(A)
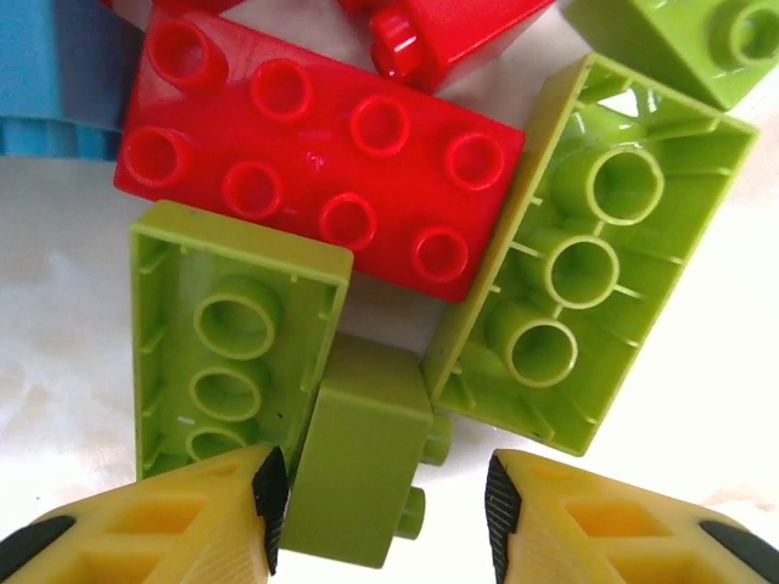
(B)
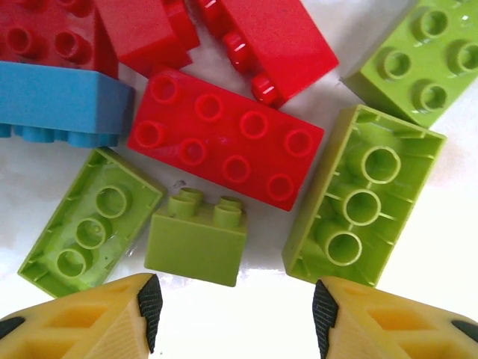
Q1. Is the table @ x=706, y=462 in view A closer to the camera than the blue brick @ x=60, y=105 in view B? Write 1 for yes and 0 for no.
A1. 0

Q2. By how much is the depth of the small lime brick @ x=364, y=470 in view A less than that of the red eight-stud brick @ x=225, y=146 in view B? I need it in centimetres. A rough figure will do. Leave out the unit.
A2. 2

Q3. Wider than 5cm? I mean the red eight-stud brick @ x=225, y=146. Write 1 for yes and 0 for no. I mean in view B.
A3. 0

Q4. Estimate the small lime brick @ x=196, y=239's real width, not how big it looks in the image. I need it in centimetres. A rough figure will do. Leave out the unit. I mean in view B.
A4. 3

